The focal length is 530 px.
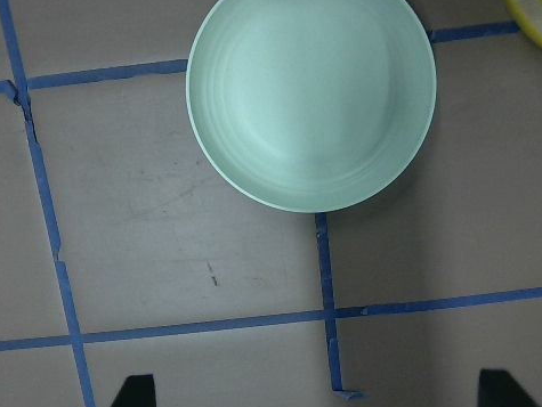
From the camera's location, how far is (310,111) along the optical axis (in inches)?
17.35

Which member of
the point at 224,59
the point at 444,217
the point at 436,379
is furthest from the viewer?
the point at 436,379

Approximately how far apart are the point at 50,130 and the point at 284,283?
0.244 meters

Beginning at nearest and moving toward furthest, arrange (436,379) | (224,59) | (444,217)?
(224,59), (444,217), (436,379)

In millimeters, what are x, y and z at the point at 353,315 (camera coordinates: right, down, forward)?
(76, 104, 492)

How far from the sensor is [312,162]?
1.479 feet

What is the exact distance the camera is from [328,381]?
0.509 m

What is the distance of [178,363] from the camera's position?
1.660 ft

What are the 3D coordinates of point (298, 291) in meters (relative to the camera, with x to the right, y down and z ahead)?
(0.025, 0.081, 0.487)

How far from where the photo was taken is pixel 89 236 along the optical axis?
0.475 metres

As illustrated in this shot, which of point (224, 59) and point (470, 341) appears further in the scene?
point (470, 341)

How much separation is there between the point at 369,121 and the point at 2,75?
1.011ft

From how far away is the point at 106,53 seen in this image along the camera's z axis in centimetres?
43.5

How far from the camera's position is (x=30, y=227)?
1.553 ft

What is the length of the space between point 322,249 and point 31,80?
0.287 metres

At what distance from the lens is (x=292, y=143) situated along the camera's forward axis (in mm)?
447

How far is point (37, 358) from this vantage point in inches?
19.92

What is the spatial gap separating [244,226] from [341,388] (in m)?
0.186

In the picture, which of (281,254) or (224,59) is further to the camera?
(281,254)

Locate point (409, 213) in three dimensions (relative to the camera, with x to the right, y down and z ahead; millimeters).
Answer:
(122, 9, 468)

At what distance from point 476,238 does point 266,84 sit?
0.231 metres

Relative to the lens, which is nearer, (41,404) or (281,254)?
(281,254)

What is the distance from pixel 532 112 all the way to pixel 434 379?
0.261 metres
